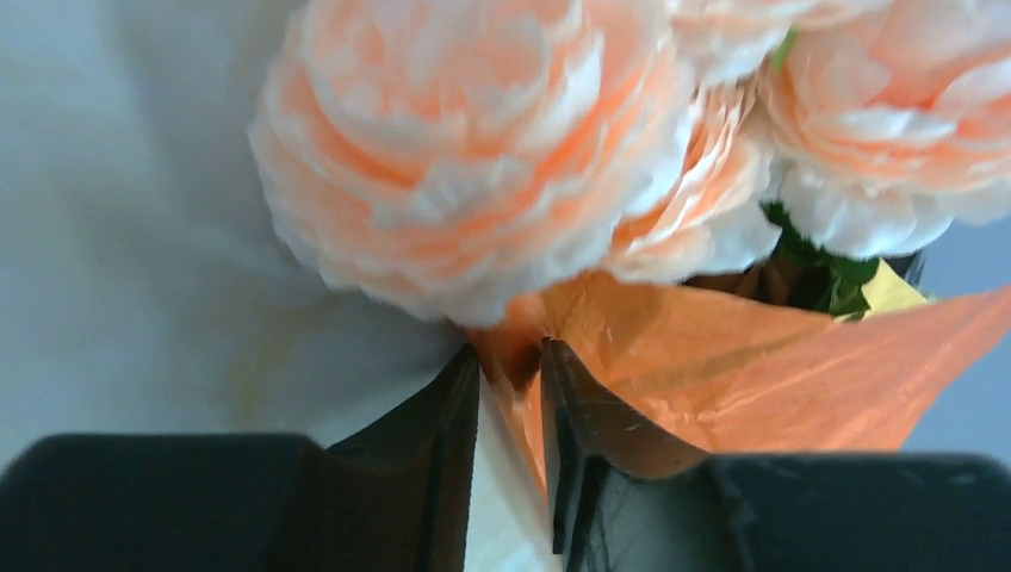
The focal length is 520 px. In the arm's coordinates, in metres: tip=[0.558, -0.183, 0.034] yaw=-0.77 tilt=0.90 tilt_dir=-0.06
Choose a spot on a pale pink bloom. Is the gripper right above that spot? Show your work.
Pale pink bloom: pixel (472, 128)
Where the gripper would land: (514, 352)
Gap right in the image ≈ -0.041 m
Gap up in the image ≈ 0.064 m
Image right, in the arm's axes = (cos(yaw), sin(yaw)) = (cos(-0.77), sin(-0.77)) = (0.718, -0.696)
Image up, in the arm's axes = (-sin(yaw), cos(yaw)) = (0.696, 0.718)
Move = gap right · image right + gap up · image up = -0.041 · (0.718, -0.696) + 0.064 · (0.696, 0.718) = (0.015, 0.074) m
Target = tip + move = (0.558, -0.183) + (0.015, 0.074) = (0.573, -0.109) m
Distance to move = √(0.015² + 0.074²) = 0.076 m
Lined up (within 0.02 m)? 0.076 ≥ 0.02, so no
